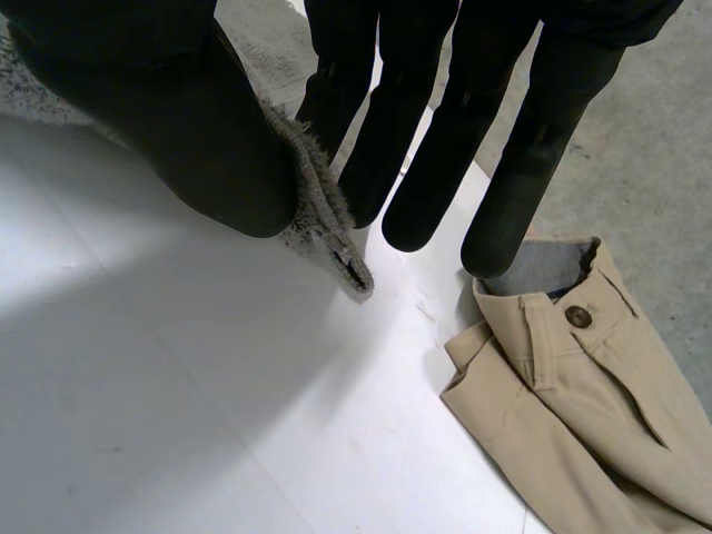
(1) The surface at (x=659, y=319): less than 0.74 m from camera? (yes/no)
Solution: yes
(2) The surface at (x=610, y=106): less than 1 m from camera? (yes/no)
Solution: yes
(3) The surface at (x=587, y=139): less than 0.41 m from camera? (yes/no)
Solution: no
(4) The surface at (x=21, y=177): less than 0.075 m from camera? (yes/no)
Solution: no
(5) The surface at (x=541, y=248): less than 0.2 m from camera? (yes/no)
Solution: no
